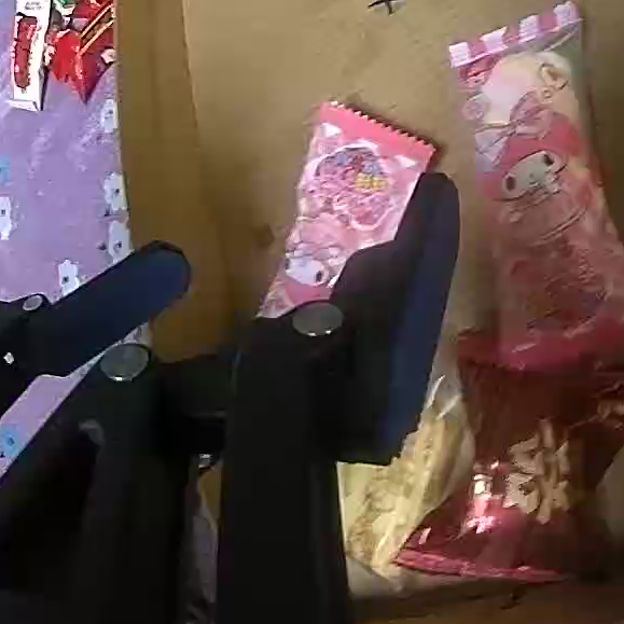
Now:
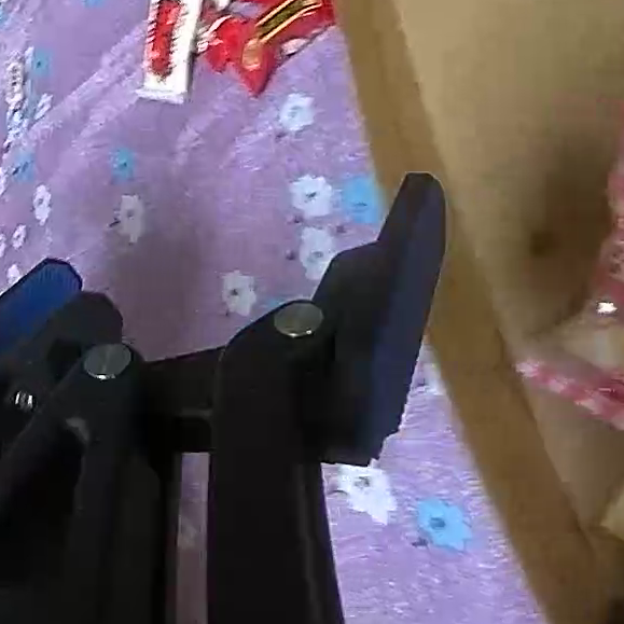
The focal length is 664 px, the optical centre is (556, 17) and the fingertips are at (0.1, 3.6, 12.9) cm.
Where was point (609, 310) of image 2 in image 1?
[280, 307]
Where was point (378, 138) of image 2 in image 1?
[128, 140]
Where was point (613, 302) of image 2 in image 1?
[283, 298]
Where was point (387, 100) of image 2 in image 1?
[153, 105]
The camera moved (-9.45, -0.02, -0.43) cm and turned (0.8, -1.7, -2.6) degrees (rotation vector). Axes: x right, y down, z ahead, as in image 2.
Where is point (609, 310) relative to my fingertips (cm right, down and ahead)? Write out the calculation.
In image 1: (280, 307)
Lens distortion: too large to triangulate
Depth by eye ≈ 17.7 cm
Right of the camera ≈ 1.5 cm
Down from the camera ≈ 8.4 cm
From the fingertips = (right, down, depth) - fingertips = (1.5, 8.4, 17.7) - (0.1, 3.6, 12.9) = (1.4, 4.8, 4.8) cm
Between the fingers? no
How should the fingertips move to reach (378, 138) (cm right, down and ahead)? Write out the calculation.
In image 1: (128, 140)
Lens distortion: too large to triangulate
Depth by eye ≈ 21.7 cm
Right of the camera ≈ -6.0 cm
Down from the camera ≈ 4.1 cm
From the fingertips = (right, down, depth) - fingertips = (-6.0, 4.1, 21.7) - (0.1, 3.6, 12.9) = (-6.1, 0.5, 8.8) cm
Between the fingers? no
